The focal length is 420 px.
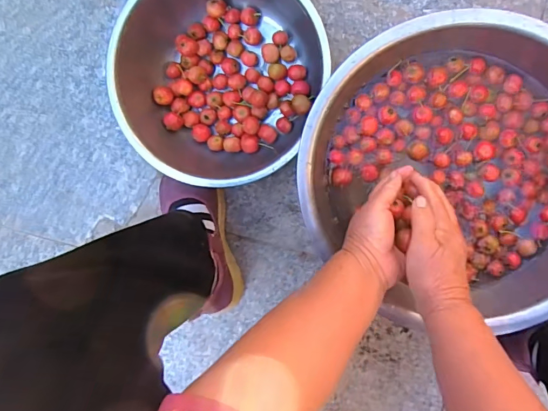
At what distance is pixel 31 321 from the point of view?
361mm

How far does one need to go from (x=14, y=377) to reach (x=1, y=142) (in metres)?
0.570

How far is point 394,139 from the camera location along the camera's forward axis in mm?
566

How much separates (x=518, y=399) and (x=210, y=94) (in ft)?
1.741

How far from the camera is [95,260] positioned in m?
0.409

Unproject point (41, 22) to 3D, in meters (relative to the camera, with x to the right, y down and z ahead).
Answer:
(-0.399, -0.320, 0.722)

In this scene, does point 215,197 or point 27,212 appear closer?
point 215,197

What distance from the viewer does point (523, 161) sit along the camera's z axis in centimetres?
54.1

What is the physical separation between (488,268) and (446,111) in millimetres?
221

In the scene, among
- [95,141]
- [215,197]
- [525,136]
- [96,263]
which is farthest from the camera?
[95,141]

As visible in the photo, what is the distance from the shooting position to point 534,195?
0.547m

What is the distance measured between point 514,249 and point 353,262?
27.7 centimetres

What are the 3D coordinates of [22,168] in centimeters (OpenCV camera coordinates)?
(-44.4, -7.2, 77.6)

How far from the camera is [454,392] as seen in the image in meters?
0.368

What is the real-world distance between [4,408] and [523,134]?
2.050 feet

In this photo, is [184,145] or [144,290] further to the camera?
[184,145]

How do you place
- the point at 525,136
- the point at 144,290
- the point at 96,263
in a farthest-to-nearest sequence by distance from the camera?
1. the point at 525,136
2. the point at 144,290
3. the point at 96,263

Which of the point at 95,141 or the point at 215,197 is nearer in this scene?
the point at 215,197

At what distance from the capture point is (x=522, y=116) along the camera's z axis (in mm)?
535

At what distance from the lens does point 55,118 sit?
0.748 m

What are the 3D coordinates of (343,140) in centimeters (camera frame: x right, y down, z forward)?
(9.7, -9.2, 57.2)

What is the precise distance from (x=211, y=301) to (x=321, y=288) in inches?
9.82

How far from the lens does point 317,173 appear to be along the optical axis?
1.794ft
